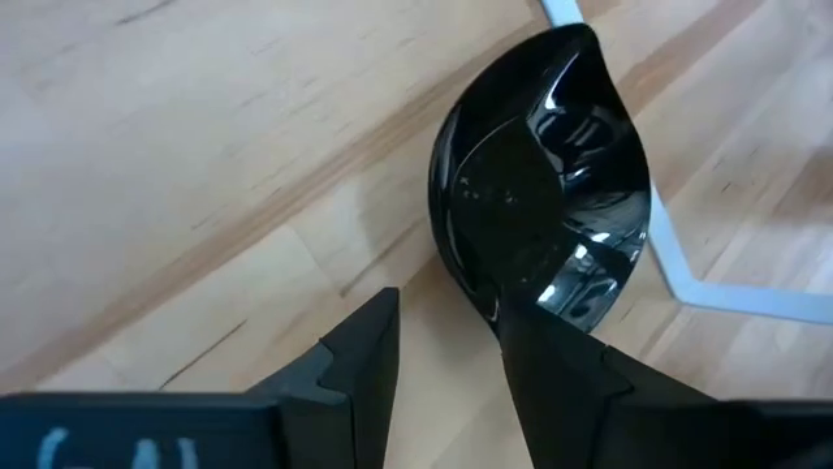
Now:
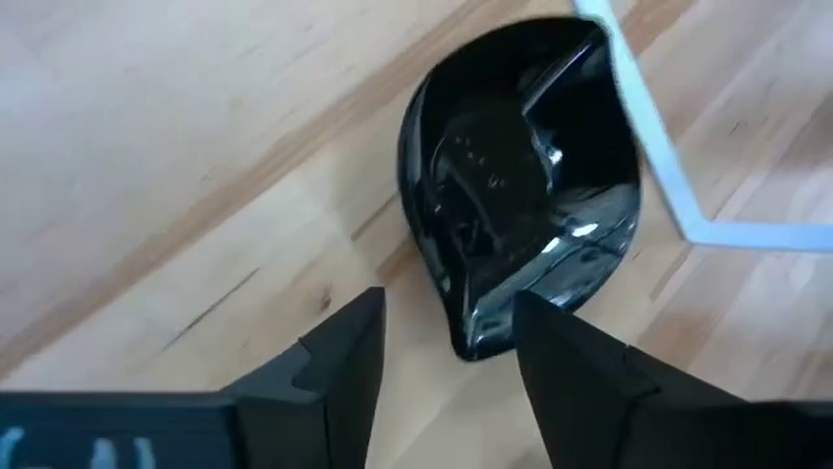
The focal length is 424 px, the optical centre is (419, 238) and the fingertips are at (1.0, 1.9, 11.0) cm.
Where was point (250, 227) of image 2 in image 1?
[238, 279]
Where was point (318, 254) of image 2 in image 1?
[306, 309]
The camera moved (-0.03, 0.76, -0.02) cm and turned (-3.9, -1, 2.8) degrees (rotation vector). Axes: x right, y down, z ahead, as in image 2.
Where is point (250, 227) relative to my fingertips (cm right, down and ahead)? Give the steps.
Match in image 1: (238, 279)
Lens distortion: small
With the camera's turn undone = (238, 279) rotated by (3.9, 1, -2.8) degrees = (249, 258)
Parallax in y = 258 - 227 = 31 px
Pixels from centre = 258 - 238 = 20 px
Depth = (focal length * move down - pixels from centre * move ahead) / parallax = (424 * 0.76 - 20 * (-0.02)) / 31 = (322.24 - (-0.4)) / 31 = 322.64 / 31 = 10.4 cm
Right of the camera = (x - centre x) * depth / focal length = (250 - 419) * 10.4 / 424 = -4.1 cm
Down from the camera = (y - centre y) * depth / focal length = (227 - 238) * 10.4 / 424 = -0.3 cm
From the fingertips = (right, down, depth) - fingertips = (-4.1, -0.3, 10.4) - (1.0, 1.9, 11.0) = (-5.1, -2.2, -0.6) cm
Between the fingers? no
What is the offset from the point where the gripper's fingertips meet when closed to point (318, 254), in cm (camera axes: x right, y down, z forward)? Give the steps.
Match in image 1: (306, 309)
Lens distortion: small
With the camera's turn undone = (306, 309) rotated by (3.9, 1, -2.8) degrees = (318, 285)
Parallax in y = 285 - 254 = 31 px
Pixels from centre = 285 - 238 = 47 px
Depth = (focal length * move down - pixels from centre * move ahead) / parallax = (424 * 0.76 - 47 * (-0.02)) / 31 = (322.24 - (-0.94)) / 31 = 323.18 / 31 = 10.4 cm
Right of the camera = (x - centre x) * depth / focal length = (318 - 419) * 10.4 / 424 = -2.5 cm
Down from the camera = (y - centre y) * depth / focal length = (254 - 238) * 10.4 / 424 = 0.4 cm
From the fingertips = (right, down, depth) - fingertips = (-2.5, 0.4, 10.4) - (1.0, 1.9, 11.0) = (-3.5, -1.5, -0.6) cm
Between the fingers? maybe
